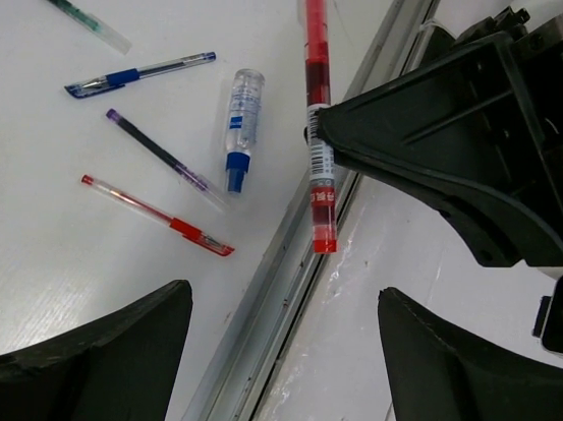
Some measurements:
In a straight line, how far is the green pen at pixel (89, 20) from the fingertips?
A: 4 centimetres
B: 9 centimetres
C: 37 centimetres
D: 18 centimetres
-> C
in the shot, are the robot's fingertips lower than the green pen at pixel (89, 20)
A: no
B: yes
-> B
